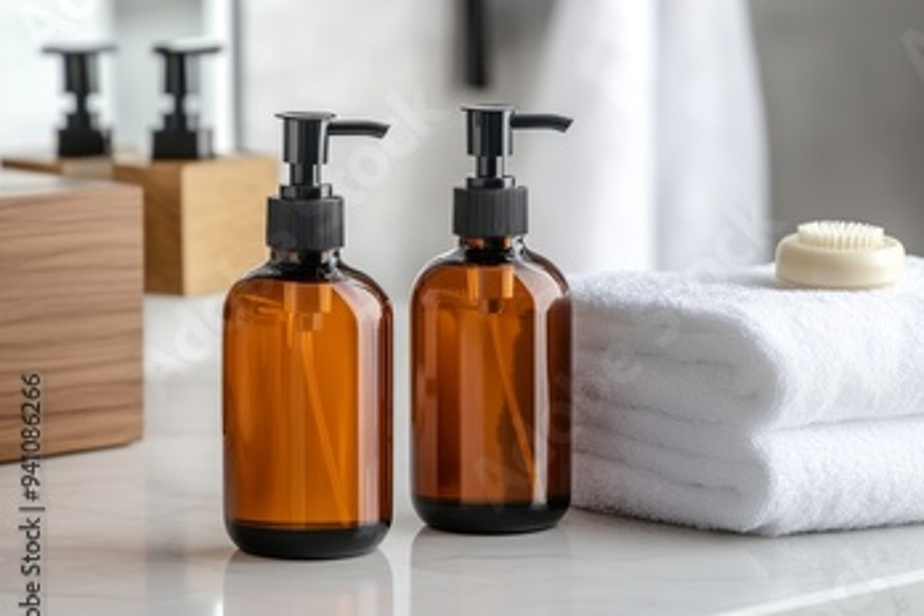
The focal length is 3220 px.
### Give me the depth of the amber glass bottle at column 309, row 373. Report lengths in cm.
145.8 centimetres.

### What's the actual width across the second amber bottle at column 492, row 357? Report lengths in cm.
7.2 centimetres.

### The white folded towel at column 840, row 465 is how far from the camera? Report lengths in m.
1.506 metres.

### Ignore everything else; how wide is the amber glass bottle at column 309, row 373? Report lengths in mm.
75 millimetres.

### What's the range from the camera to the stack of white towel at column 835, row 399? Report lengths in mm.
1496 millimetres.

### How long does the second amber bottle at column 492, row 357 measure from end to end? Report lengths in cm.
19.9 centimetres.

